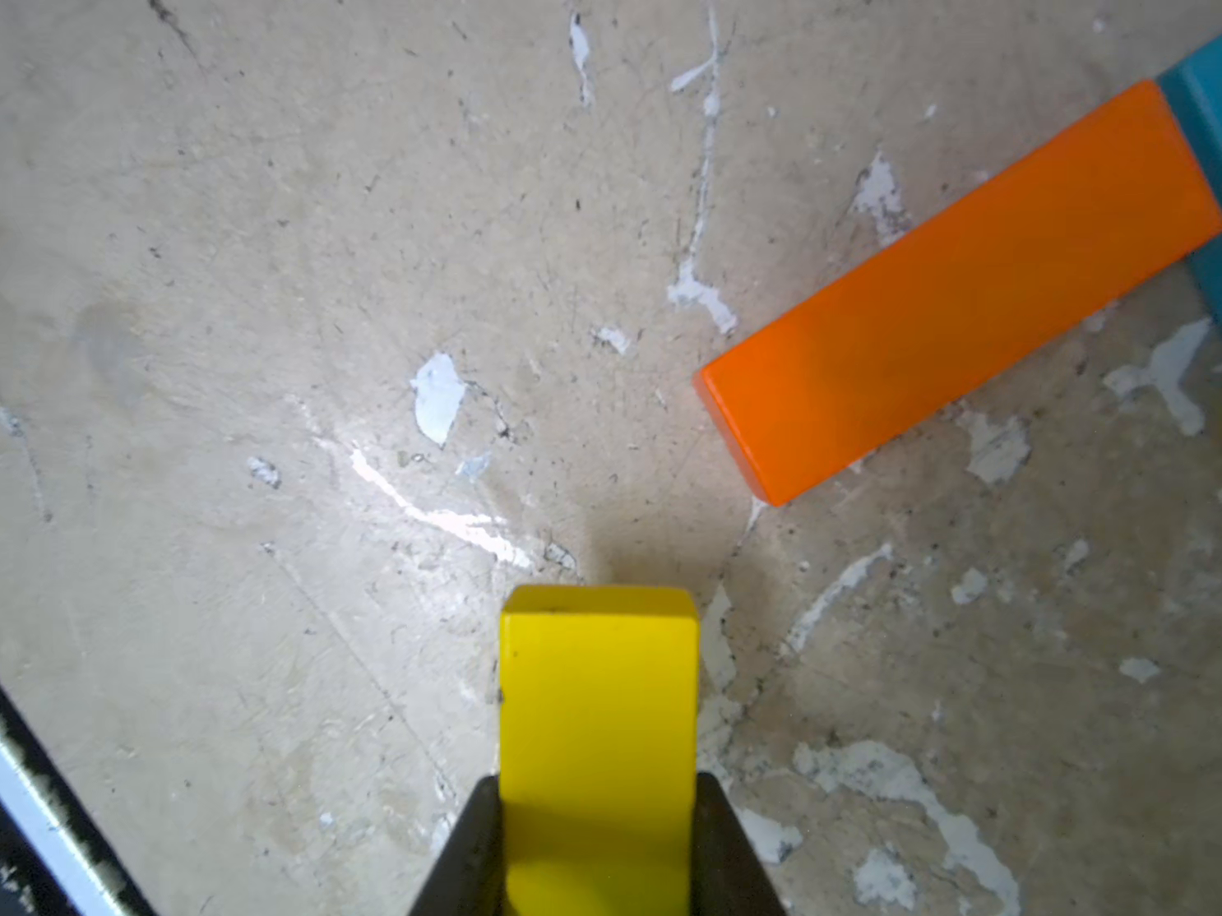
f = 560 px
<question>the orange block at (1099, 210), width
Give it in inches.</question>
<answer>About 1.1 inches.</answer>
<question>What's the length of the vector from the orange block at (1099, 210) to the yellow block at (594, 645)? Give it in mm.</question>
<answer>About 112 millimeters.</answer>
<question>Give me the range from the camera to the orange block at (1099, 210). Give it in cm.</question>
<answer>About 9.7 centimeters.</answer>
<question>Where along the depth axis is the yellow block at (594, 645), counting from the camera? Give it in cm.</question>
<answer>About 8.1 centimeters.</answer>
